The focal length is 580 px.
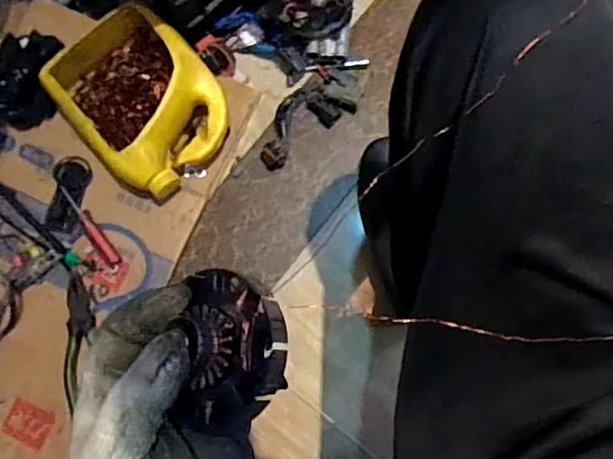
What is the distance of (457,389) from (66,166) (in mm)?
676

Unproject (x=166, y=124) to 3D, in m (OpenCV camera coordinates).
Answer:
(-0.185, -0.138, 0.762)

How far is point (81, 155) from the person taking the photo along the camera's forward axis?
855mm

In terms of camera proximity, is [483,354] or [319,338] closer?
[483,354]

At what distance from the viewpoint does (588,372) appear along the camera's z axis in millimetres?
362

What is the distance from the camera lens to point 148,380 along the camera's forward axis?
251 millimetres

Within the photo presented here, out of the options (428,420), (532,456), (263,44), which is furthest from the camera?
(263,44)

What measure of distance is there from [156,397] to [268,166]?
592 millimetres

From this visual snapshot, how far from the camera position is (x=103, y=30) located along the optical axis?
83.5 cm

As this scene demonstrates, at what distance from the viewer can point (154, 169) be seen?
0.765m

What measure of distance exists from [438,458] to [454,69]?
25.7 centimetres

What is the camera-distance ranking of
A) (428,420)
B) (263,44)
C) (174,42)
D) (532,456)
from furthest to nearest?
(263,44)
(174,42)
(428,420)
(532,456)

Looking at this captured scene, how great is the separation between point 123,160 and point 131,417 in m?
0.549

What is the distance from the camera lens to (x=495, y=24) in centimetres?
31.4

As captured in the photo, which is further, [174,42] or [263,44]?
[263,44]

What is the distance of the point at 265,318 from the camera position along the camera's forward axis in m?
0.274

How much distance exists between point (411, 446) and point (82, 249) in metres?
0.582

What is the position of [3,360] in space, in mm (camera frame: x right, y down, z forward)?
(-425, 184, 815)

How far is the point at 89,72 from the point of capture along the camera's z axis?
0.858 meters

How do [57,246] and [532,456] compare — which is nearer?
[532,456]

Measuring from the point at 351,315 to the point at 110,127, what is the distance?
0.435m

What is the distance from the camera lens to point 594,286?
1.096 feet

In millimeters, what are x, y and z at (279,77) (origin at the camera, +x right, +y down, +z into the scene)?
(-41, -227, 858)
